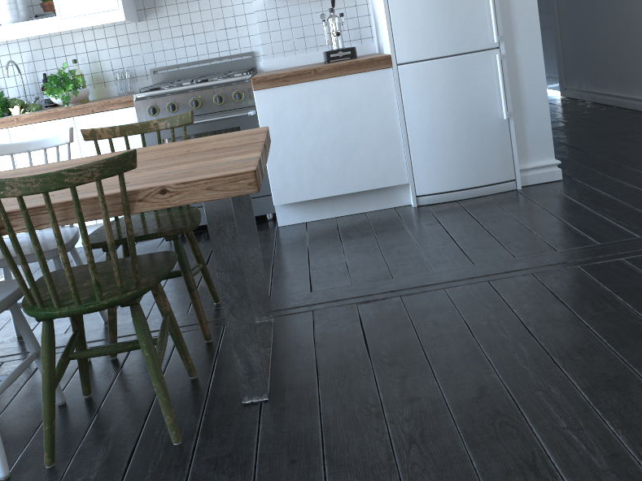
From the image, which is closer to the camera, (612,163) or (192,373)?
(192,373)

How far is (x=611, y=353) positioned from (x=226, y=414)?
1.13 m

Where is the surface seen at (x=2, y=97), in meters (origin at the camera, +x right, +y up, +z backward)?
(-1.96, 0.88, -4.30)

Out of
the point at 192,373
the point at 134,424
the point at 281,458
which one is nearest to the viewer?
the point at 281,458

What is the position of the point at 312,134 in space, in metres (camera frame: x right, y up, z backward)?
(-0.05, 0.59, -3.98)

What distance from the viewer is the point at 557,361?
7.00 feet

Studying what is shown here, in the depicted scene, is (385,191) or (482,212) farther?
(385,191)

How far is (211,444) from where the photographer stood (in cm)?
201

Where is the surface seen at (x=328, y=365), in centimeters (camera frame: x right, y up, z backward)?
(2, -40, -236)

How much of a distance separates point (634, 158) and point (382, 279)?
7.34ft

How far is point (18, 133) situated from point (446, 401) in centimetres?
327

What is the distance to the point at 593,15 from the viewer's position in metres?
6.47

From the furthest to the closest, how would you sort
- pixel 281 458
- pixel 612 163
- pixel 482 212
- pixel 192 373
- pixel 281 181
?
1. pixel 612 163
2. pixel 281 181
3. pixel 482 212
4. pixel 192 373
5. pixel 281 458

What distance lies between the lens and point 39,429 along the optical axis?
7.40ft

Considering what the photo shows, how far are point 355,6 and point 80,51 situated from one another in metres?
1.83

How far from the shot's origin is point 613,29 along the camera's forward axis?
6.13m

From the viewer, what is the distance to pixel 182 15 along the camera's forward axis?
457cm

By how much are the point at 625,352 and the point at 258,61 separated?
3.22 metres

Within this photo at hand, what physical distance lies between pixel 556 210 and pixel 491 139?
62 centimetres

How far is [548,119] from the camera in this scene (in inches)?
160

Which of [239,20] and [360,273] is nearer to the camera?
[360,273]

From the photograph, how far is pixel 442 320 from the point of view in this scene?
100 inches

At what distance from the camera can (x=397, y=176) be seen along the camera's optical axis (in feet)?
13.3
